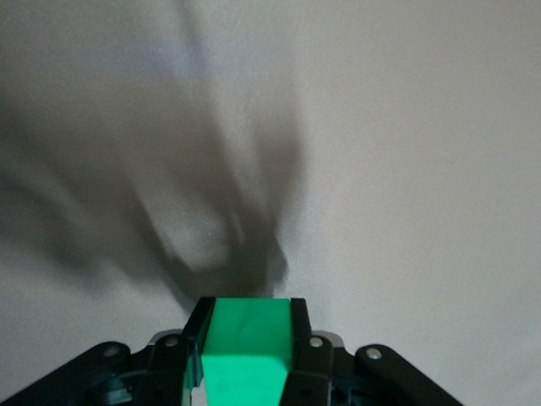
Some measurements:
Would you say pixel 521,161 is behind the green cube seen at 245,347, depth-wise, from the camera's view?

Yep

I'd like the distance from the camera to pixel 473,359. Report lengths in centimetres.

26.0 cm

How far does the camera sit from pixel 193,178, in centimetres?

13.7 cm

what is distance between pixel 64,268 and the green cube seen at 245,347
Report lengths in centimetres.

8.7 cm

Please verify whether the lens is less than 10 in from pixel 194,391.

Yep

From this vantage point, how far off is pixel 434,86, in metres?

0.142 m

